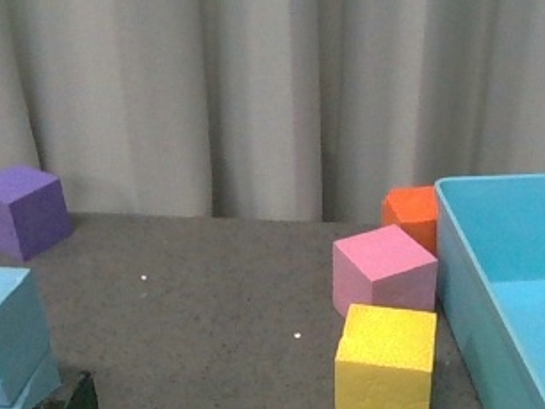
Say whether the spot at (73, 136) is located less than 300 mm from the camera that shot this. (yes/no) no
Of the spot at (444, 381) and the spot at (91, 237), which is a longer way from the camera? the spot at (91, 237)
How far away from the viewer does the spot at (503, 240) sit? about 572 mm
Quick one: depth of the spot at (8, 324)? about 401 mm
